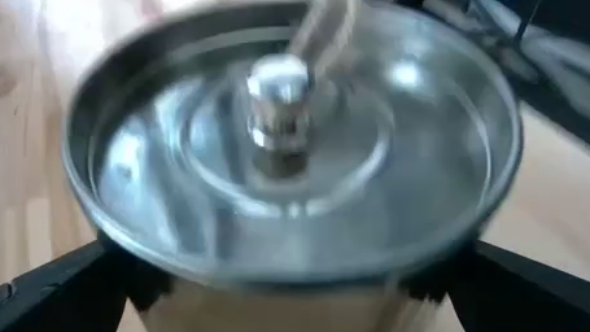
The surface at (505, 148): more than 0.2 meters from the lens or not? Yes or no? No
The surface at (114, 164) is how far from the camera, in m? 0.090 meters
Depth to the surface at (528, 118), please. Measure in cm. 23.0 centimeters
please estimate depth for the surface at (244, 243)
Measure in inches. 3.1 inches
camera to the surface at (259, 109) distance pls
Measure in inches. 3.6 inches
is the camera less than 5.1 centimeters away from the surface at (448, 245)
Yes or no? No
